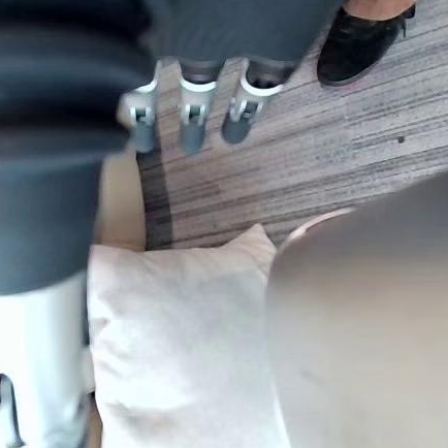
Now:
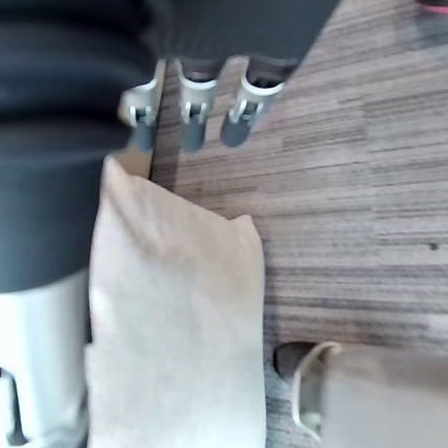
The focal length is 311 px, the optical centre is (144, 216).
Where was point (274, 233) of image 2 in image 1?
[262, 160]
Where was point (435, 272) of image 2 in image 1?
[405, 161]
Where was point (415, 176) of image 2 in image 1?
[376, 79]
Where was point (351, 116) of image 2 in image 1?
hidden
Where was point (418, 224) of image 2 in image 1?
[385, 123]
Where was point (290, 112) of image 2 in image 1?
hidden
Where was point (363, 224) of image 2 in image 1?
[339, 133]
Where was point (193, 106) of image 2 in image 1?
on the gripper
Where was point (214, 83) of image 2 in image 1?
on the gripper
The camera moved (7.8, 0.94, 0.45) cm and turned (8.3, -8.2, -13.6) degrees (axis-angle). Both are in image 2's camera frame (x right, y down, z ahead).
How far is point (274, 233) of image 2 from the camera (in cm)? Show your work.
Match in image 1: (262, 160)
Lens distortion: small
Without the rotation = (262, 160) rotated by (-8.3, 8.2, 13.6) degrees = (320, 239)
Disparity in x = 320 − 274 = 46 px
Pixels from centre = 320 − 144 = 176 px
Depth = (focal length × move right − pixels from centre × move ahead) / disparity = (311 × 7.8 − 176 × 0.45) / 46 = (2425.8 − 79.2) / 46 = 2346.6 / 46 = 51.0 cm
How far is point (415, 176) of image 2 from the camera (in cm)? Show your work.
Match in image 1: (376, 79)
Lens distortion: small
Without the rotation = (376, 79) rotated by (-8.3, 8.2, 13.6) degrees = (466, 183)
Disparity in x = 466 − 415 = 51 px
Pixels from centre = 466 − 144 = 322 px
Depth = (focal length × move right − pixels from centre × move ahead) / disparity = (311 × 7.8 − 322 × 0.45) / 51 = (2425.8 − 144.9) / 51 = 2280.9 / 51 = 44.7 cm
